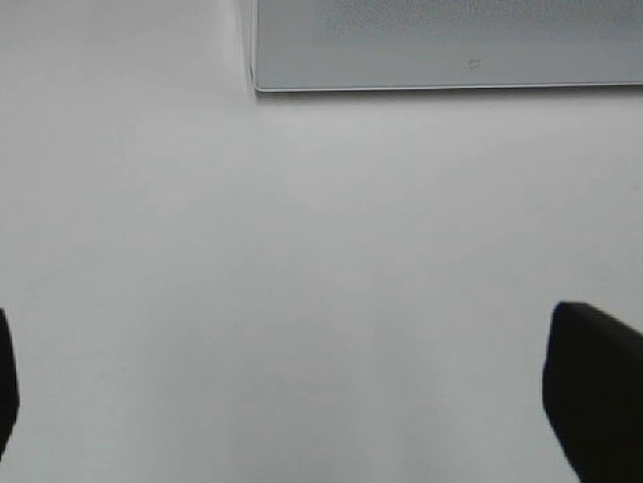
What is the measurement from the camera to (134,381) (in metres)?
0.371

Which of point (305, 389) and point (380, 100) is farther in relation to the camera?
point (380, 100)

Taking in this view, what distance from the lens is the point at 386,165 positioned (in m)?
0.477

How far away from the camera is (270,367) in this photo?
0.381m

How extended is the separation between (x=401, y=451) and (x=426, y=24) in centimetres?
28.3

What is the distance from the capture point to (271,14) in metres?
0.434

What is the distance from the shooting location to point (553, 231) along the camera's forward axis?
1.481 feet

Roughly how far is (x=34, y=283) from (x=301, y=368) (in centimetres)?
17.0

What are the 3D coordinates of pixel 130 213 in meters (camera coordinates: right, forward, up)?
(-0.127, 0.436, 0.018)

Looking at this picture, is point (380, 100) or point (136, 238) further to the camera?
point (380, 100)

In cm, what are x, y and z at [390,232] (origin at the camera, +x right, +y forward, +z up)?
(4.5, 44.1, 0.6)

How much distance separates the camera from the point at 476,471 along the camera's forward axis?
35.7 centimetres

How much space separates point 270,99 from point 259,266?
15.5 centimetres

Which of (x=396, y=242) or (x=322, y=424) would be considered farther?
(x=396, y=242)

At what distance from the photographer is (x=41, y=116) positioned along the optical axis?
483 mm

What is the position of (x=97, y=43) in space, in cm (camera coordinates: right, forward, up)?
(-18.7, 53.7, 16.5)

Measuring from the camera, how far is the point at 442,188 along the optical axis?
46.7cm

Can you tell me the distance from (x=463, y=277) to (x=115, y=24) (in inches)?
14.20

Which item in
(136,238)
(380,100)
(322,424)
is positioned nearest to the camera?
(322,424)

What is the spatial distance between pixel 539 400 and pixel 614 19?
0.278 metres

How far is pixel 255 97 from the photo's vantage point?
0.510 m

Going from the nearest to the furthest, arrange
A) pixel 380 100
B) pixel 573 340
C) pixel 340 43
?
pixel 573 340
pixel 340 43
pixel 380 100

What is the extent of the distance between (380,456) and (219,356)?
0.102 m
